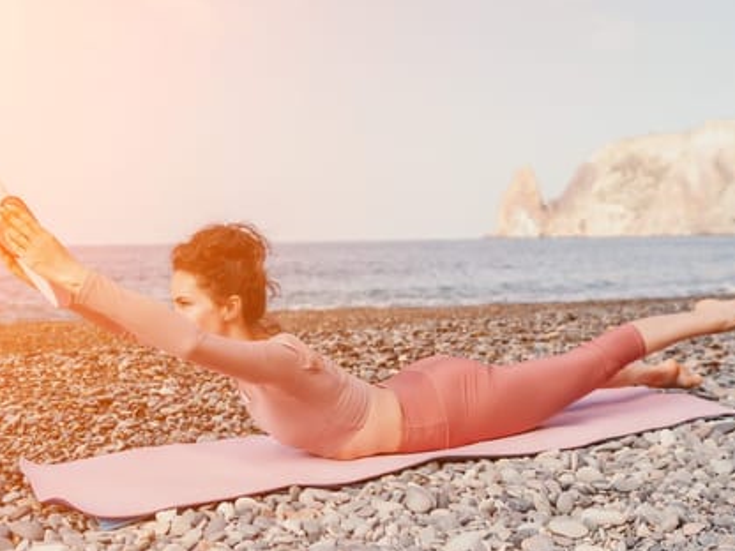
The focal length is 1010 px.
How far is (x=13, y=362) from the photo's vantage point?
31.9 ft

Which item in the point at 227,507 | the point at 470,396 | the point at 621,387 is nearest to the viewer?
the point at 227,507

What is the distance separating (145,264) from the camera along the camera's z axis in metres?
53.1

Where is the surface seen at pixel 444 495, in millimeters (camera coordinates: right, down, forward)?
(338, 968, 4428)

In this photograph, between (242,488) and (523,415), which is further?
(523,415)

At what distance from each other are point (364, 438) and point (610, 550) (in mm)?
1556

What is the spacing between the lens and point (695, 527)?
13.0 feet

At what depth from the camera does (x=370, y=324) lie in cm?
1688

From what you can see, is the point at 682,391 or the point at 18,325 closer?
the point at 682,391

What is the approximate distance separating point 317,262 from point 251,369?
47359 mm

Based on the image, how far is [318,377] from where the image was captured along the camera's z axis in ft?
15.3

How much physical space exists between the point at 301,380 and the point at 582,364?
67.6 inches

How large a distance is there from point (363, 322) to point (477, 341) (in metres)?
6.58

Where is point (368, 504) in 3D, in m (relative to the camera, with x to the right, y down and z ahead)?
(0.00, 1.00, 4.40)

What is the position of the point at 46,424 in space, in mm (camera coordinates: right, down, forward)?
(-2024, 944, 6482)

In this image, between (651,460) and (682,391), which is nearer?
(651,460)

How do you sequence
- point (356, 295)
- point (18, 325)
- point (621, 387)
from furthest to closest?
point (356, 295) → point (18, 325) → point (621, 387)

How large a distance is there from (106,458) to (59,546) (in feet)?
4.89

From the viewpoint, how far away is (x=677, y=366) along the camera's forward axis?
6739 millimetres

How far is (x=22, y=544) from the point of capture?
4026 mm

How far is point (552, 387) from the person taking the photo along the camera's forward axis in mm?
5417

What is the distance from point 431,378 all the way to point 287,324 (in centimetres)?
1275

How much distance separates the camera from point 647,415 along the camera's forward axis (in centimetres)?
583
